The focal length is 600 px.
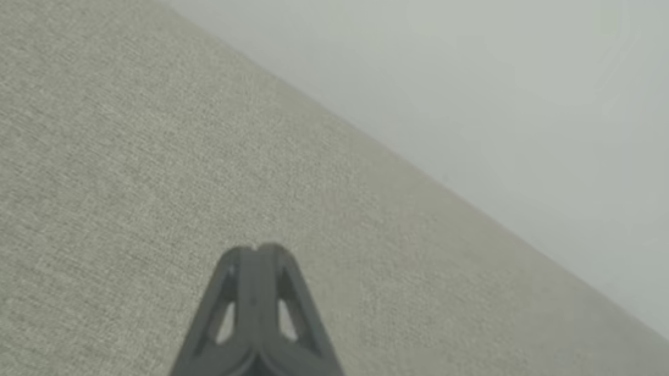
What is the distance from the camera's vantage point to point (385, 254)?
0.355 metres

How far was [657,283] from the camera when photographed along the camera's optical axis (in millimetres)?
802

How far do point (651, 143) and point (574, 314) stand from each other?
31.5 centimetres

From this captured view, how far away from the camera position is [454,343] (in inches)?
13.15

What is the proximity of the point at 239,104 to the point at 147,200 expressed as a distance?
136 millimetres

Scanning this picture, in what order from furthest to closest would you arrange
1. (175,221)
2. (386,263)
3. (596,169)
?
(596,169) > (386,263) > (175,221)

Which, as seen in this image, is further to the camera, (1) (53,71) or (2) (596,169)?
(2) (596,169)

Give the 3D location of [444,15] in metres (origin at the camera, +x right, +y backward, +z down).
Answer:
(0.110, -0.623, -0.174)

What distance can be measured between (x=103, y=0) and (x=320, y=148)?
0.169m

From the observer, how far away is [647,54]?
0.641m

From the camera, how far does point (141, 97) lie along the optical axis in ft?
1.042

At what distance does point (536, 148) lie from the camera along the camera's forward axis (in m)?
0.702

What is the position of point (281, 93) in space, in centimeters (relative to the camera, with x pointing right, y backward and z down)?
(-3.8, -43.7, -6.9)

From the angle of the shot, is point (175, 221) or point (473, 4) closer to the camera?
point (175, 221)

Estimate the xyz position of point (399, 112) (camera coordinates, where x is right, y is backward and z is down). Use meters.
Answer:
(0.072, -0.681, -0.084)

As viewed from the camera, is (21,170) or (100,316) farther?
(21,170)

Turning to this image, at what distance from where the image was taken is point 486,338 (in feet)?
1.170

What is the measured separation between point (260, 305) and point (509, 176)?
26.37 inches

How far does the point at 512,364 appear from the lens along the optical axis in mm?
354

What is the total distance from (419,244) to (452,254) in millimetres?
33

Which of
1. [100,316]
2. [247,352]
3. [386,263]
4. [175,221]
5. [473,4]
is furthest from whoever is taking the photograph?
[473,4]

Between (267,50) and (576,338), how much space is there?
408 mm

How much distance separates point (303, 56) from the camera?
2.127 ft
